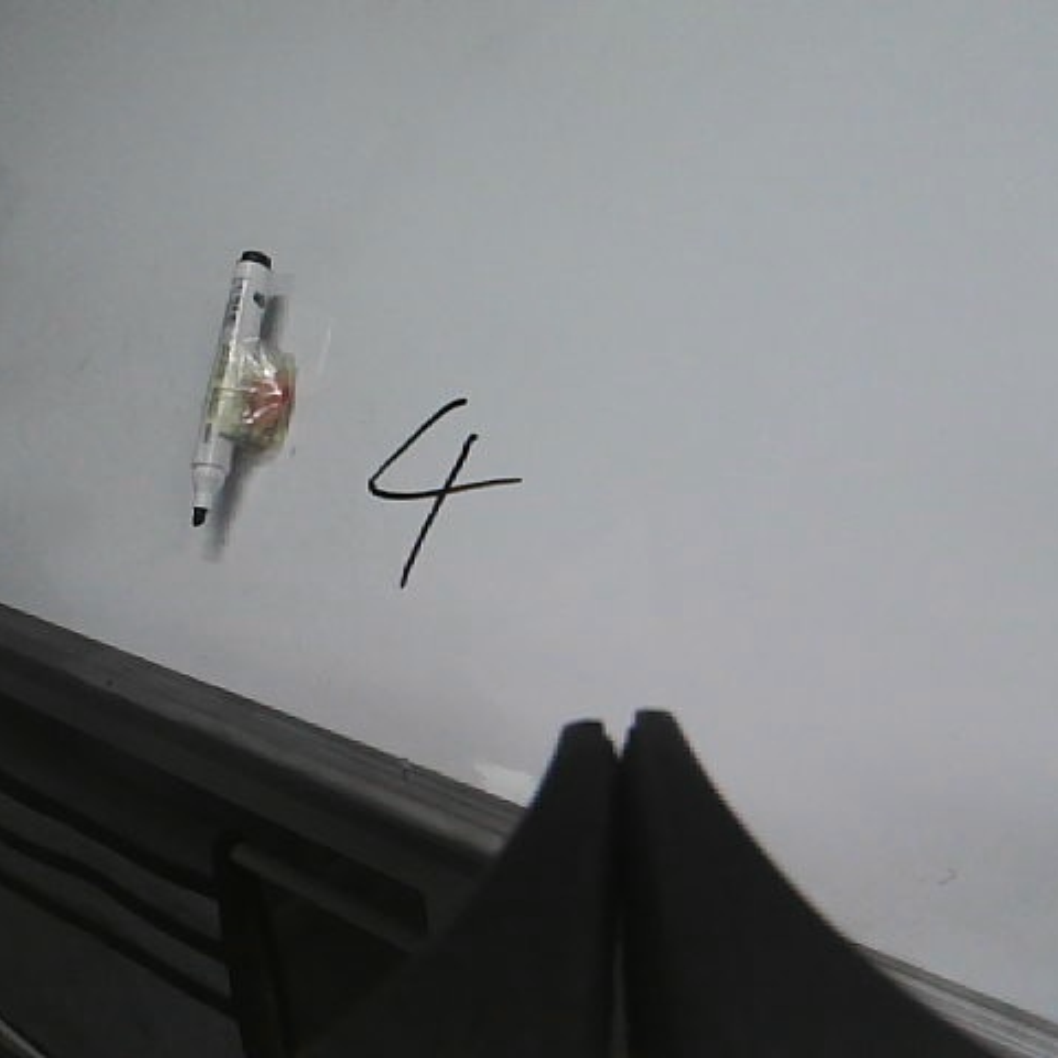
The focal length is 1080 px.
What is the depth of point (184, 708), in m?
0.441
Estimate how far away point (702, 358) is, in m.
0.385
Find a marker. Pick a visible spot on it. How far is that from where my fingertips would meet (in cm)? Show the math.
Where the fingertips would meet: pixel (628, 799), depth: about 11.7 cm
Marker: pixel (247, 298), depth: about 49.0 cm
Forward = object depth - fingertip depth = 49.0 - 11.7 = 37.3 cm
Right of the fingertips: about -17.0 cm
Down from the fingertips: about -12.6 cm
Straight-line distance = sqrt(forward^2 + right^2 + down^2) = sqrt(37.3^2 + (-17.0)^2 + (-12.6)^2) = 42.9 cm
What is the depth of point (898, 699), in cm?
30.9
